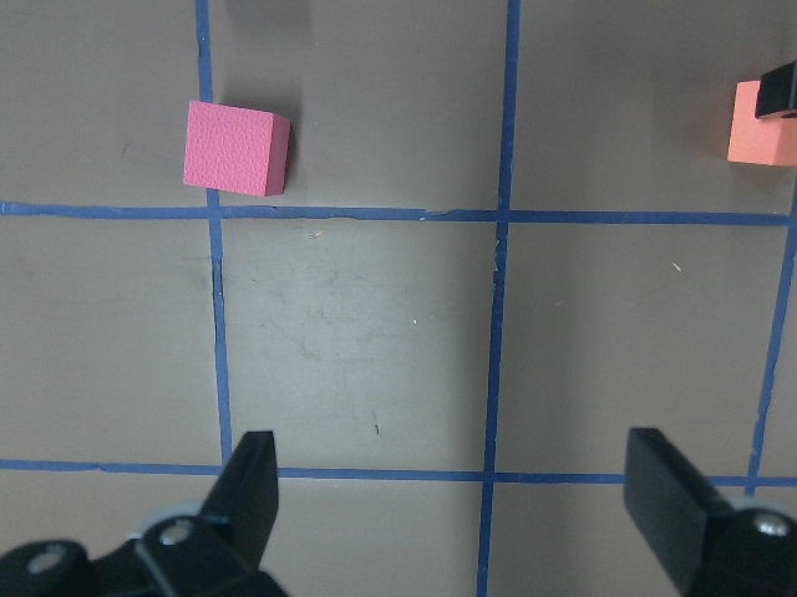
forward reach from the fingertips to the orange block located at 760,142: 0.298 m
measured fingertip distance to the pinkish-red block located at 237,146: 0.325 m
gripper line to the orange block located at 760,142, vertical (wrist cam): up: 0.094 m
the orange block located at 760,142 left/right from fingers: right: 0.240 m
